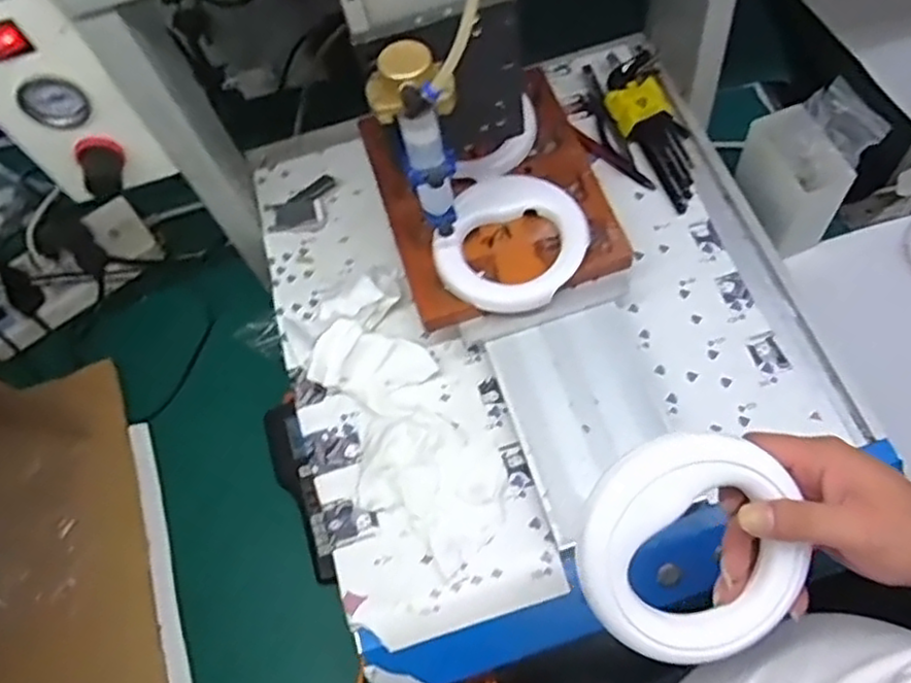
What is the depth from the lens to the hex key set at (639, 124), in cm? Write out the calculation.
Opposite edges: (615, 64), (684, 212)
True size across the line of sight ≈ 16.5 cm
Size in pixels = √((684 − 615)² + (212 − 64)²) = 163 px
Focal length ≈ 710 px
Depth = focal length × true size / size in pixels = 710 × 16.5 / 163 = 71.9 cm
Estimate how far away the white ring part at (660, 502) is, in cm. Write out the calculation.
Opposite edges: (575, 549), (812, 549)
True size across the line of sight ≈ 13.5 cm
Size in pixels = 812 − 575 = 237 px
Depth = focal length × true size / size in pixels = 710 × 13.5 / 237 = 40.4 cm
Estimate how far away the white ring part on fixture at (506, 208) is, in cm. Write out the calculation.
Opposite edges: (432, 243), (591, 243)
True size across the line of sight ≈ 13.8 cm
Size in pixels = 591 − 432 = 159 px
Depth = focal length × true size / size in pixels = 710 × 13.8 / 159 = 61.6 cm
